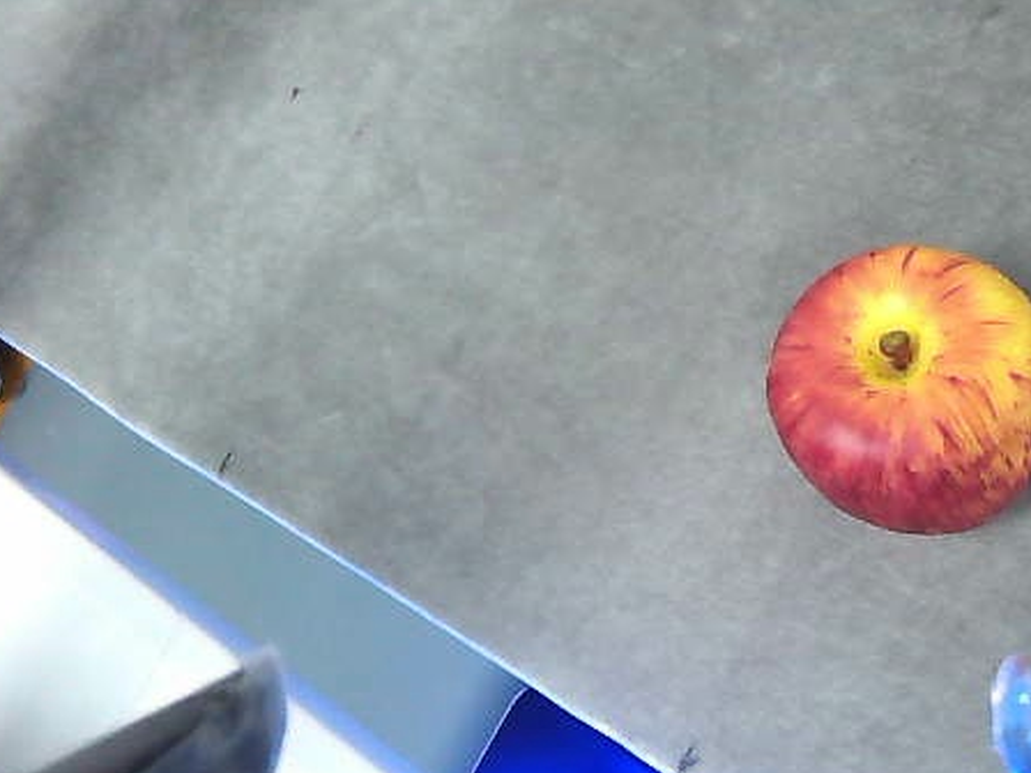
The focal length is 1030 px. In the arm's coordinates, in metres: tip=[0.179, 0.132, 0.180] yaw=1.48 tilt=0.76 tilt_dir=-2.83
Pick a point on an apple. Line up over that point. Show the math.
Apple: pixel (914, 364)
Where the gripper would land: (861, 763)
Offset right in the image ≈ 0.028 m
Offset up in the image ≈ 0.089 m
Image right, in the arm's axes = (cos(yaw), sin(yaw)) = (cos(1.48), sin(1.48)) = (0.091, 0.996)
Image up, in the arm's axes = (-sin(yaw), cos(yaw)) = (-0.996, 0.091)
Move = offset right × image right + offset up × image up = 0.028 × (0.091, 0.996) + 0.089 × (-0.996, 0.091) = (-0.086, 0.036) m
New position = tip + move = (0.179, 0.132) + (-0.086, 0.036) = (0.093, 0.168) m
Length of the move = √((-0.086)² + 0.036²) = 0.093 m
Lined up before moving (within 0.02 m)? 0.093 ≥ 0.02, so no
